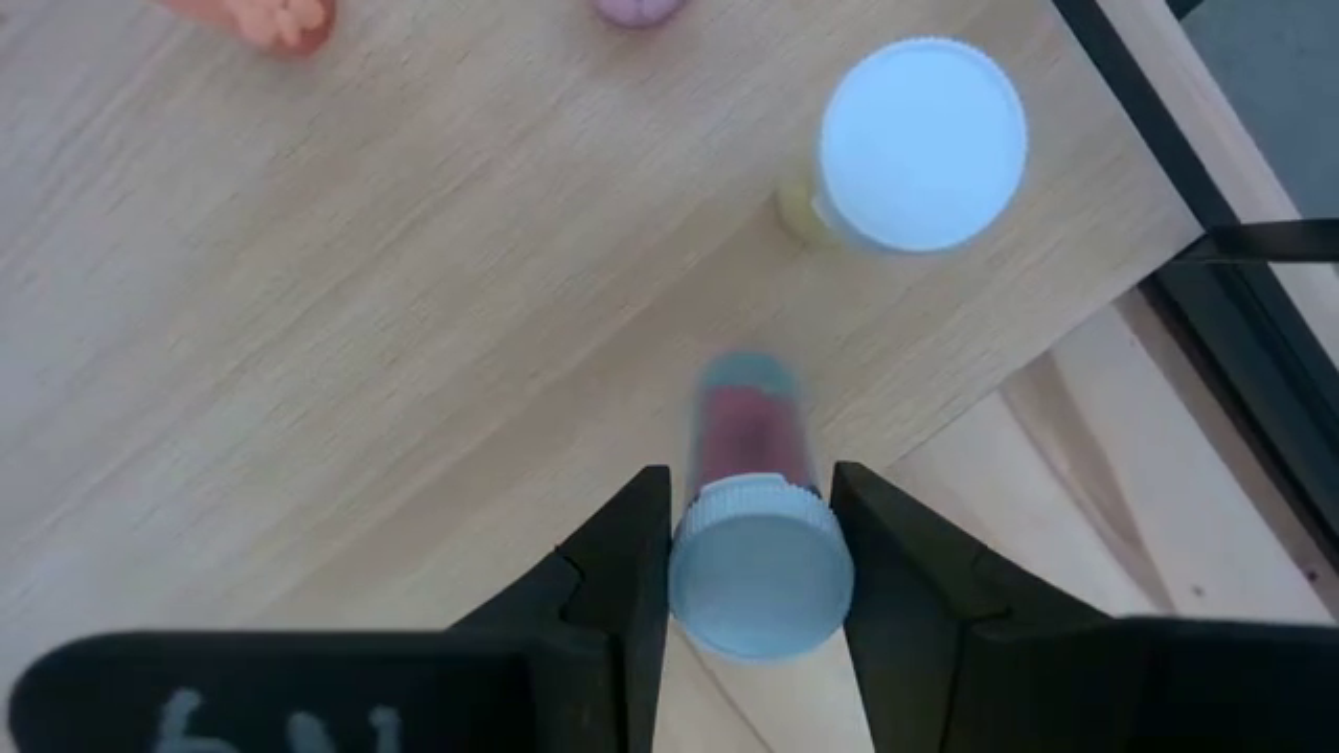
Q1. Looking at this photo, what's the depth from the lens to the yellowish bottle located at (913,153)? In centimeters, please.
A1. 8.4 centimeters

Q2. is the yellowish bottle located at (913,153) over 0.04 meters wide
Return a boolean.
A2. false

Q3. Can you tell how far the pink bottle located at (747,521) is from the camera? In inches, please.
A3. 3.5 inches

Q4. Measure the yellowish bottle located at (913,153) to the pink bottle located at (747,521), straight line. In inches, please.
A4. 2.0 inches

